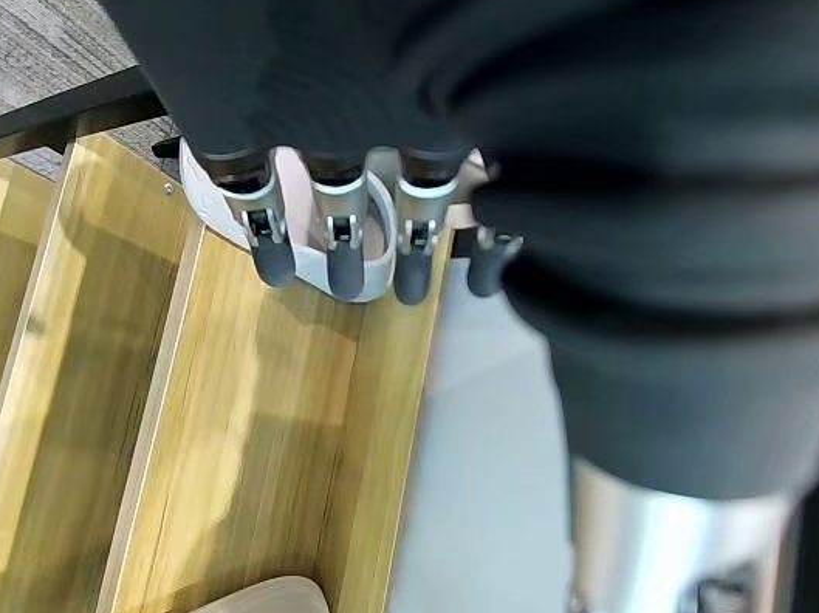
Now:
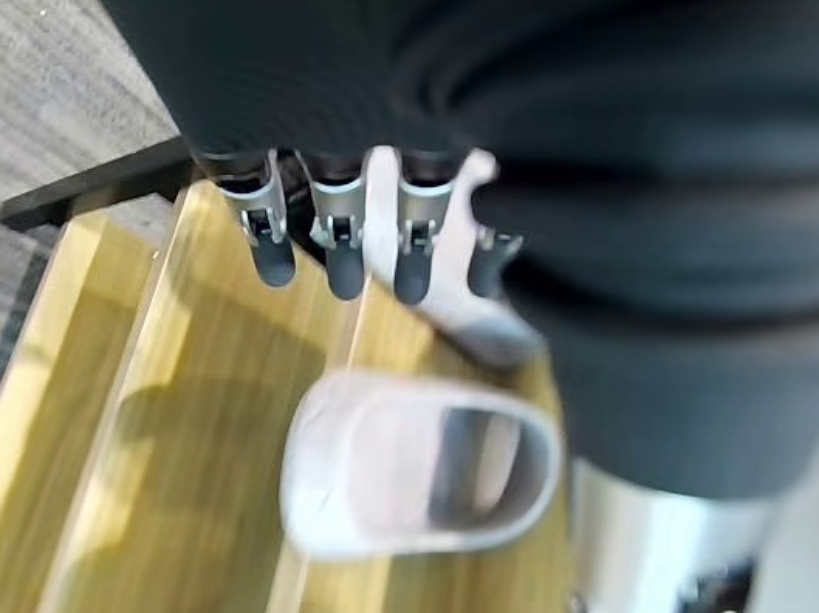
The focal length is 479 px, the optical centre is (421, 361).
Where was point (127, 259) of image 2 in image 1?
[37, 202]
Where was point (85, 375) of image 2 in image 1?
[6, 312]
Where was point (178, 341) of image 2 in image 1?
[77, 282]
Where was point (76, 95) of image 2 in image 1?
out of view
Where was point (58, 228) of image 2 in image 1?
out of view
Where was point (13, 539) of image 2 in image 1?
out of view
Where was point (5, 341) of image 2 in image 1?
out of view
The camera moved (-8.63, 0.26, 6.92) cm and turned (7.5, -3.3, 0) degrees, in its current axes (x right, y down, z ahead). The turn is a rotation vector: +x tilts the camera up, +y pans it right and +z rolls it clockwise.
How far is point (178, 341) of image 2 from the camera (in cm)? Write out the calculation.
In image 1: (77, 282)
Lens distortion: small
Corrected for the turn = (77, 282) rotated by (-7.5, 3.3, 0) degrees = (121, 347)
Parallax in x = 121 − 178 = -57 px
Pixels from centre = 121 − 421 = -300 px
Depth = (focal length × move right − pixels from centre × move ahead) ÷ parallax = (479 × (-8.63) − (-300) × 6.92) ÷ (-57) = (-4133.77 − (-2076)) ÷ (-57) = -2057.77 ÷ (-57) = 36.1 cm
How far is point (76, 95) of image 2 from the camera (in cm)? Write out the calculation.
In image 1: out of view, so can't triangulate
Depth by eye ≈ 53.2 cm
